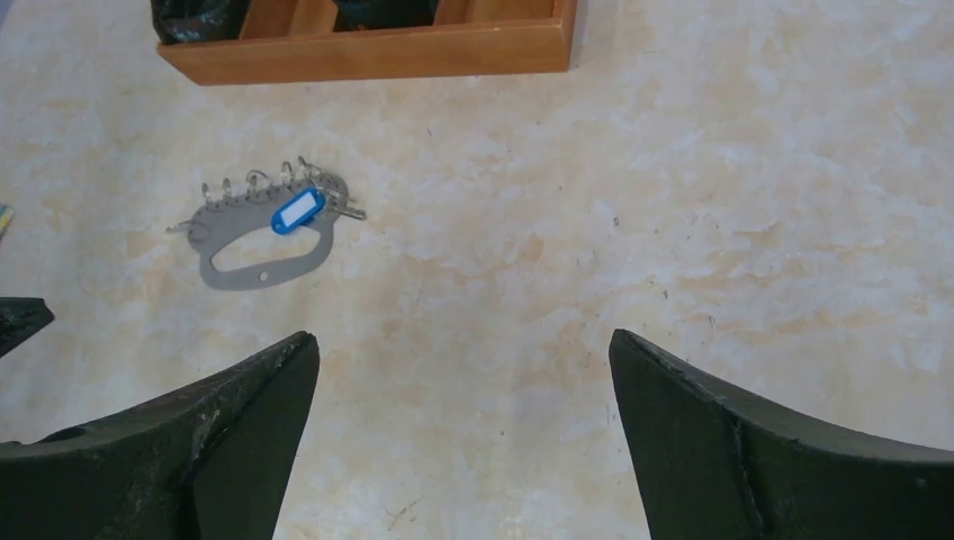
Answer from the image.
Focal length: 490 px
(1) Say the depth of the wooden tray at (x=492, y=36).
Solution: 33.1 cm
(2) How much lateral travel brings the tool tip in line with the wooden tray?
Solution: 1.5 cm right
